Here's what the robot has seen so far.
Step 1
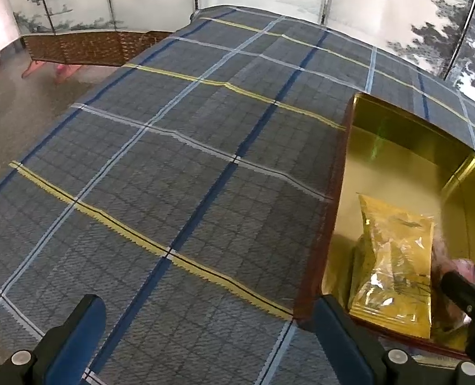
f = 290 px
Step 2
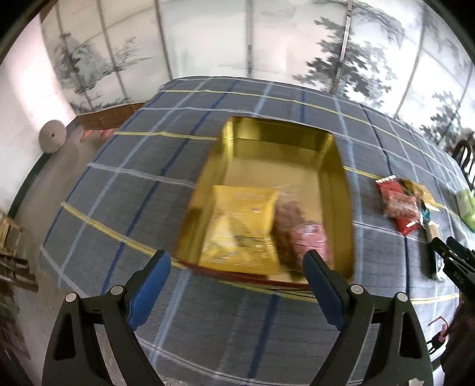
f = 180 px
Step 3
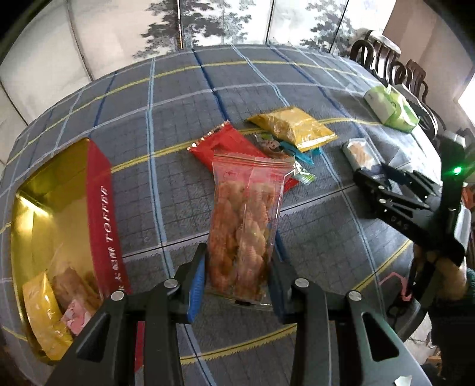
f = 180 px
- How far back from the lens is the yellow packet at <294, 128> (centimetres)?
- about 17.8 centimetres
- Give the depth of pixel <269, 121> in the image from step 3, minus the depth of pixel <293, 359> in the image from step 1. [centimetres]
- 2.9 centimetres
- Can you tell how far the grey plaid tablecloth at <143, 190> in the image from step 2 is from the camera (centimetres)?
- about 26.1 centimetres
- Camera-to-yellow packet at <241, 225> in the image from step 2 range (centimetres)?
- about 17.4 centimetres
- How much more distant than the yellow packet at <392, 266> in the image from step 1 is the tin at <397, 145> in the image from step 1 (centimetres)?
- about 14.0 centimetres
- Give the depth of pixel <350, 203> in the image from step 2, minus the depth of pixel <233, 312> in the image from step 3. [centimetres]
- 4.1 centimetres
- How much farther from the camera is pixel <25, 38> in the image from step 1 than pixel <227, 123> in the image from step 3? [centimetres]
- 117.6 centimetres
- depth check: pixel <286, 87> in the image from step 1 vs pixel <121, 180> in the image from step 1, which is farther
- pixel <286, 87> in the image from step 1
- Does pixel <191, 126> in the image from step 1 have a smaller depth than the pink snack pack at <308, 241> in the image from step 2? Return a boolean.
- false
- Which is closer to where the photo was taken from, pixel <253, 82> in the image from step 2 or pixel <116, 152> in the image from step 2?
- pixel <116, 152> in the image from step 2
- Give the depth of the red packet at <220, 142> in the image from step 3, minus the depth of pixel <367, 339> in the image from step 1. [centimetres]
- 11.7 centimetres
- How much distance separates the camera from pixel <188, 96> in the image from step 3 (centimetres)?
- about 24.4 centimetres
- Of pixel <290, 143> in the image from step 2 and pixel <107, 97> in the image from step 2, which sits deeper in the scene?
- pixel <107, 97> in the image from step 2
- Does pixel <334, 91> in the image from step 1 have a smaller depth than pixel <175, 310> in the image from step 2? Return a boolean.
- false
